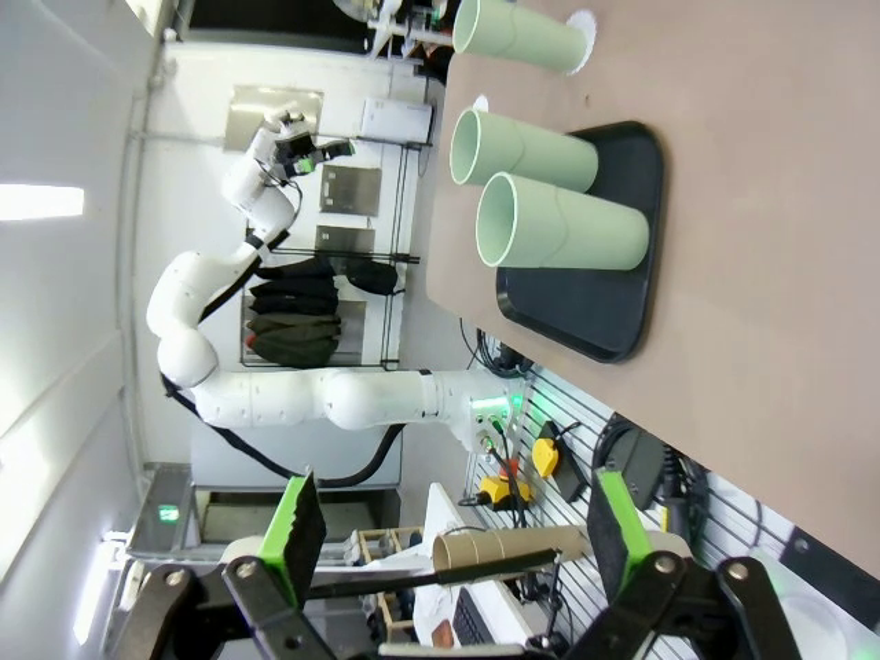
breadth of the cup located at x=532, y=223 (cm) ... 7.2
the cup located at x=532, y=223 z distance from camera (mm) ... 414
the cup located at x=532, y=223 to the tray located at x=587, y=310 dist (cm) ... 19.7
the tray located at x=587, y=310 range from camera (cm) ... 57.4
